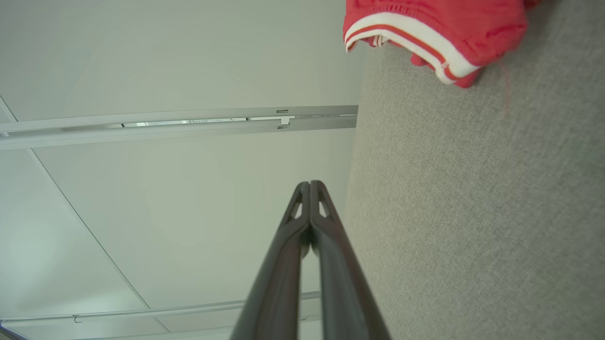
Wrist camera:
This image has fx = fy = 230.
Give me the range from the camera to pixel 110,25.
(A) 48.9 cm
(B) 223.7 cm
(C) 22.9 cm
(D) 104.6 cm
A
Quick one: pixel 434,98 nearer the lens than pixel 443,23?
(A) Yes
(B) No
B
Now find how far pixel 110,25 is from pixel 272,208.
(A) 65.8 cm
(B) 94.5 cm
A
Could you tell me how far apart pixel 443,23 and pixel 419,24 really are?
1.7 cm
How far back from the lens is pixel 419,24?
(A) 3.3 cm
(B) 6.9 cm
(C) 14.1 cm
C
